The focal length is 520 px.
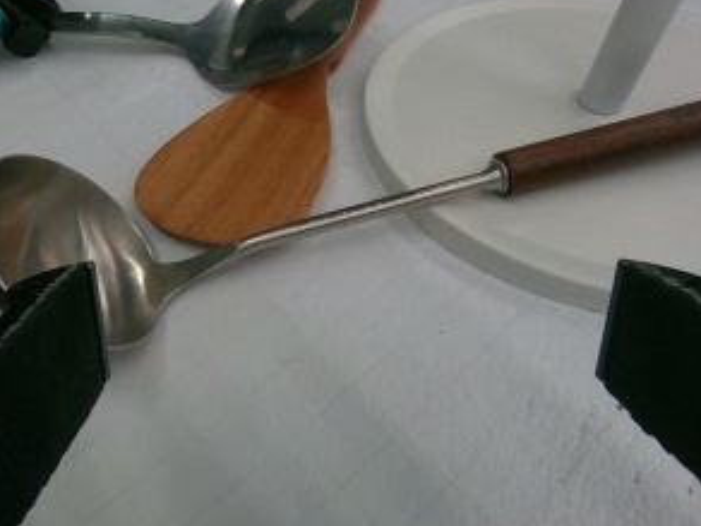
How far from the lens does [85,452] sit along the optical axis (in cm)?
14.9

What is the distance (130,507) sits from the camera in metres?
0.140

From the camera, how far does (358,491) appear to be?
147 mm

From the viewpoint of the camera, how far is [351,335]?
0.177m

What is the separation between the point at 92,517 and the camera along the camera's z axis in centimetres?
13.8

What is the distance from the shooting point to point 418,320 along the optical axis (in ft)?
0.597

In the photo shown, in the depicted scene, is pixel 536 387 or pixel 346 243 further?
pixel 346 243

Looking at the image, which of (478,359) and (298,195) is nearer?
(478,359)

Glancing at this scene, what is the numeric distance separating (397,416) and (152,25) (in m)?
0.252

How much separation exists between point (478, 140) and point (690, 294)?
156mm

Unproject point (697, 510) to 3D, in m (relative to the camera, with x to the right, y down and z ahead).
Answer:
(0.091, 0.066, 0.149)

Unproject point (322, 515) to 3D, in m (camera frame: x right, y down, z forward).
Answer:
(-0.008, 0.069, 0.143)

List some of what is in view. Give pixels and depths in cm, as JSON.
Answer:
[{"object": "ladle bowl", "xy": [37, 229], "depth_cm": 15.4}, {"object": "brown wooden handle", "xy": [651, 126], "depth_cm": 20.6}]

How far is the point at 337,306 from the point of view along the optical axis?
0.605 ft

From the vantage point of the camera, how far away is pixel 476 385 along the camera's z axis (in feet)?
0.553

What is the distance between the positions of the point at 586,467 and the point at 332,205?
0.409 feet

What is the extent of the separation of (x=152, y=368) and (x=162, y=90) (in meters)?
0.162

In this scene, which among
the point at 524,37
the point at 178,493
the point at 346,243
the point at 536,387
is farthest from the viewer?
the point at 524,37
